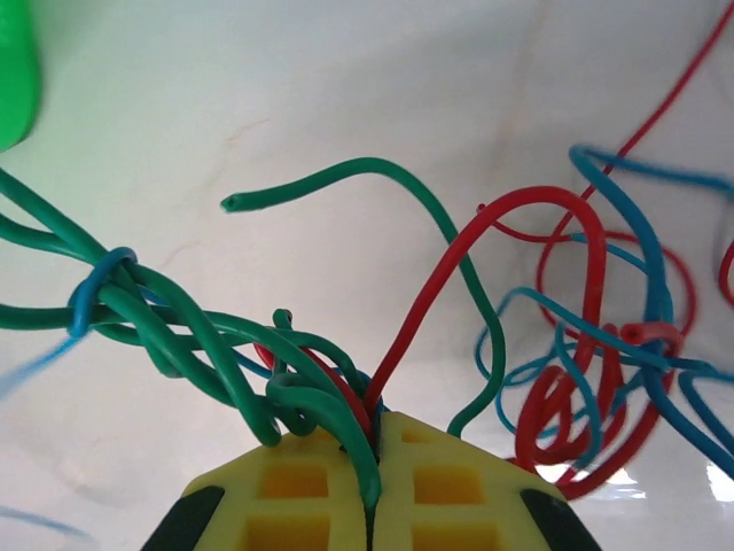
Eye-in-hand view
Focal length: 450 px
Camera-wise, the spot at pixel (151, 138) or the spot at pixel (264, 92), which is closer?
The spot at pixel (264, 92).
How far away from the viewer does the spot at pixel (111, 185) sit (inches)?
Approx. 8.2 inches.
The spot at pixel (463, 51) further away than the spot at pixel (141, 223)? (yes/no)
No.
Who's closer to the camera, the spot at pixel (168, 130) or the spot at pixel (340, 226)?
The spot at pixel (340, 226).
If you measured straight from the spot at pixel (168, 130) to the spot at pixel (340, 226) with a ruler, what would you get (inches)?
Approx. 3.7 inches.
